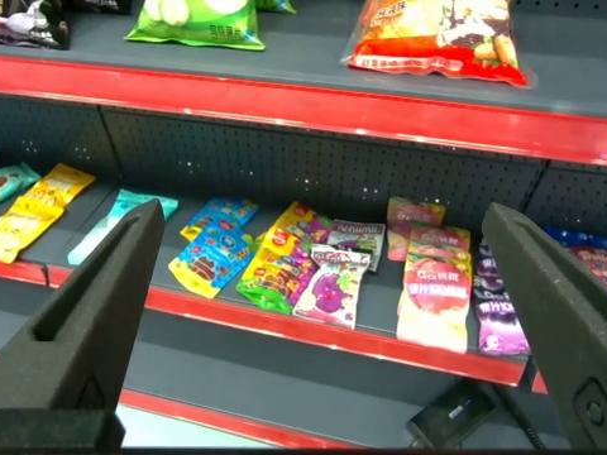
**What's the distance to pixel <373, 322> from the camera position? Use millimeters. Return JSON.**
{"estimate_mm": 671}

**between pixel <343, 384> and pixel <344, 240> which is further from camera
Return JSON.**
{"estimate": "pixel <343, 384>"}

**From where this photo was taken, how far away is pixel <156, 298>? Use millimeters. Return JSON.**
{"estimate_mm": 715}

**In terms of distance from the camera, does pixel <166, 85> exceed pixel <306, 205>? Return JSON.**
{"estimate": false}

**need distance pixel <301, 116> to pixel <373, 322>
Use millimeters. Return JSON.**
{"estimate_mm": 389}

